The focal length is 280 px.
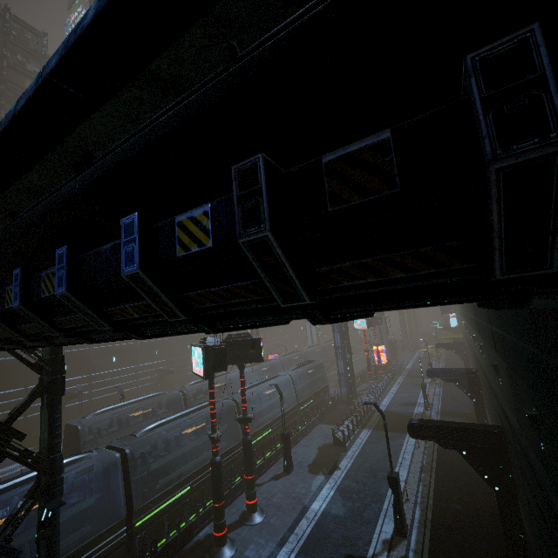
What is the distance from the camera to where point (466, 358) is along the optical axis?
1433 inches

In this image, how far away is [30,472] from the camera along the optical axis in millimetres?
11086

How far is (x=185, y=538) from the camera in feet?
43.9

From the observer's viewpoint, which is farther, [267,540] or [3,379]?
[3,379]

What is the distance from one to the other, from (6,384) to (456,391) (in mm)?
47734

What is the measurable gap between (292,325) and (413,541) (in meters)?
65.5

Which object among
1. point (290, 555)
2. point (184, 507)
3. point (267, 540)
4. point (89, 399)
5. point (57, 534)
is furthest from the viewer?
point (89, 399)

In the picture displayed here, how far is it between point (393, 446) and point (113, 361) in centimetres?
3392

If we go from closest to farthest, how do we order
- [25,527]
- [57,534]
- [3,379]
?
[57,534]
[25,527]
[3,379]

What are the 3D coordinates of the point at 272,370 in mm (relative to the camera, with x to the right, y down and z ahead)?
(-871, 12250, 37156)

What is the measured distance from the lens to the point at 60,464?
8.66m

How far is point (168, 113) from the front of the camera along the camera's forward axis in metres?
2.12

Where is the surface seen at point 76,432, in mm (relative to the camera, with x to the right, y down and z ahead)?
(-12862, 9709, 17703)

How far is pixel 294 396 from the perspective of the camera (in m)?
26.8

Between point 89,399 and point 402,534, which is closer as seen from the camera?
point 402,534

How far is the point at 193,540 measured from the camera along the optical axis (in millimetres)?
13609

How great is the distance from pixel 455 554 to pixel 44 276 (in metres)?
17.2

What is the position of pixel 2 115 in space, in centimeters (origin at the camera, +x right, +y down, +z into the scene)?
(-3901, -2303, 3931)

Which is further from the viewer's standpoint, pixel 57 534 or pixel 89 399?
pixel 89 399

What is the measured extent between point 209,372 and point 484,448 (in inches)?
468

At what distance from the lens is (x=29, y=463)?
872cm

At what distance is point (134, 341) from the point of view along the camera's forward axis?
38969mm

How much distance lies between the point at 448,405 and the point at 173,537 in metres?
26.8
